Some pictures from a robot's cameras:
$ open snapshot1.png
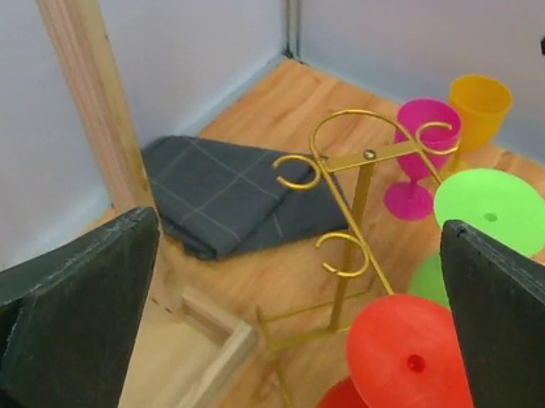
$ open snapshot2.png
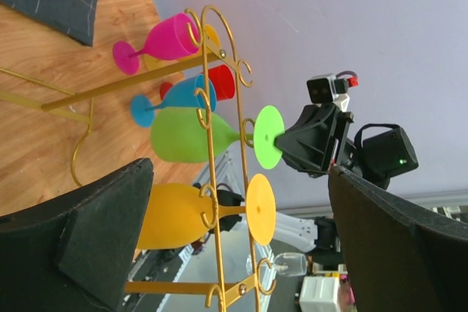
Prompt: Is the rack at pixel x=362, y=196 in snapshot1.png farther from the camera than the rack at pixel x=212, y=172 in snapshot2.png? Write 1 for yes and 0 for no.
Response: 1

